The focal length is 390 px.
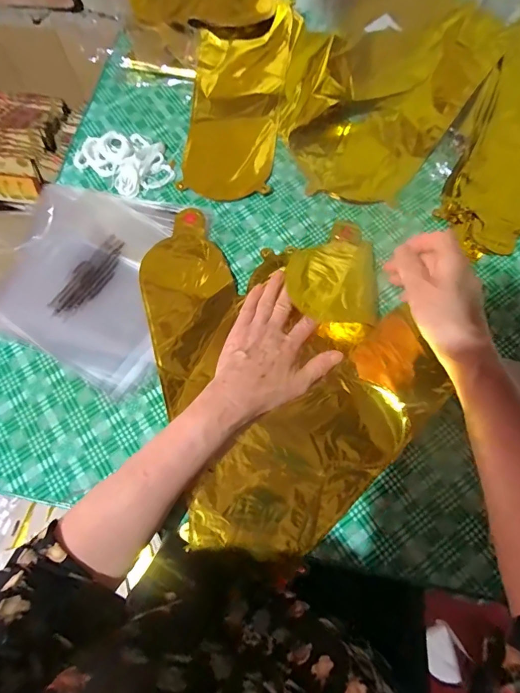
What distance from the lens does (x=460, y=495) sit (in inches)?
15.97

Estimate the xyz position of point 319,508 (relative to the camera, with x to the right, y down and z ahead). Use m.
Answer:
(0.060, 0.166, 0.403)

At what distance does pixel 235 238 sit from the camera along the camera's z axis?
0.497 m

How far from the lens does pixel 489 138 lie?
52.1cm

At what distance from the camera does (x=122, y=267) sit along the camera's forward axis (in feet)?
1.546

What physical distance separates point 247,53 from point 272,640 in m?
0.712

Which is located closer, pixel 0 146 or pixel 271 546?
pixel 271 546

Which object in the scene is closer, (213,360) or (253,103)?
(213,360)

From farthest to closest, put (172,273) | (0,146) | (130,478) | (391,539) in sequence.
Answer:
(0,146), (172,273), (391,539), (130,478)

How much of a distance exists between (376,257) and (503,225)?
0.533ft

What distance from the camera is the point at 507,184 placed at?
19.98 inches

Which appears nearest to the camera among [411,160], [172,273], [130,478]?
[130,478]

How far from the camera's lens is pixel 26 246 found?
0.467 meters

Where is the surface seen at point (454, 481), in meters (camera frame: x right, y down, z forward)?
(0.199, 0.139, 0.410)

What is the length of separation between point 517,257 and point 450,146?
0.169 meters

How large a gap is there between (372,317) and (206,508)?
279 mm

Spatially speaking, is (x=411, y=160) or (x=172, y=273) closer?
(x=172, y=273)

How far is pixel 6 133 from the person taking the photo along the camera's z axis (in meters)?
0.916

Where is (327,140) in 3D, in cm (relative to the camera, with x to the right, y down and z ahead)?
(9.1, -28.0, 53.6)

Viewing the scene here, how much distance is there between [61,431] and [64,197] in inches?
11.37

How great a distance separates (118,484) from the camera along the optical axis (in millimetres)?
345

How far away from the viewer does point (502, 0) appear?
1.894 ft

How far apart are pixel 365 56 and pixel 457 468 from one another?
55.8 centimetres
